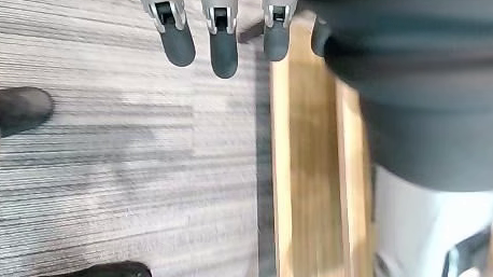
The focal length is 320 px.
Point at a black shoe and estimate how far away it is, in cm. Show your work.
Position in the image: (23, 107)
Endpoints: (18, 87), (29, 129)
Apparent size = sqrt((29 - 18)^2 + (129 - 87)^2) = 43 px
True size ≈ 6.2 cm
Depth = focal length * true size / apparent size = 320 * 6.2 / 43 = 46.1 cm
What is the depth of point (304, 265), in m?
0.577
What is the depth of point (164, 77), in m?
0.586
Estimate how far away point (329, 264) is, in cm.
60.5
